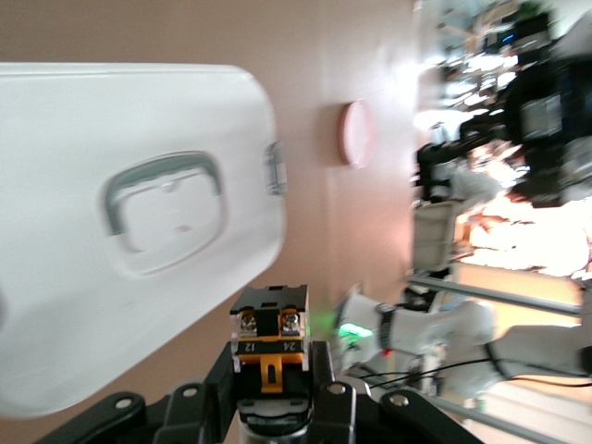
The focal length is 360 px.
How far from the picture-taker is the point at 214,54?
20.81 inches

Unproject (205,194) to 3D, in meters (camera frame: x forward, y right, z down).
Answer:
(0.352, -0.091, -0.031)

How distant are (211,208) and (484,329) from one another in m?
0.698

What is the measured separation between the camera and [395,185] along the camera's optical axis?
136.3 centimetres

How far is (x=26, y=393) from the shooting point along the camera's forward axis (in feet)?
0.766

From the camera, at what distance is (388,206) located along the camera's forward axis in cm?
132.6

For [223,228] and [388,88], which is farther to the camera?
[388,88]

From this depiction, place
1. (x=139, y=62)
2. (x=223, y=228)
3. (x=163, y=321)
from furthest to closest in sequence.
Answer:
(x=139, y=62), (x=223, y=228), (x=163, y=321)

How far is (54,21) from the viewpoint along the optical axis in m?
0.359

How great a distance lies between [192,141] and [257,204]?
116 millimetres

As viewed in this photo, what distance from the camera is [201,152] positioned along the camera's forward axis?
339mm

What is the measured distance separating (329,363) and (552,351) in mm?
672

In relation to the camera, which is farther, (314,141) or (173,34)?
(314,141)

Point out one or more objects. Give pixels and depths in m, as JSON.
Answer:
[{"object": "switch", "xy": [269, 337], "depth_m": 0.136}, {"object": "box", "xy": [112, 305], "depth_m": 0.277}]

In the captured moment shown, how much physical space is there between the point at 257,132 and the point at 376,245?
92.3 cm

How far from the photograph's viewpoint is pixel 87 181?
9.90 inches

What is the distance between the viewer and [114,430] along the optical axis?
9.9 centimetres

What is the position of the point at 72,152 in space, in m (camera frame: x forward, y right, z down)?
(0.241, -0.153, -0.050)
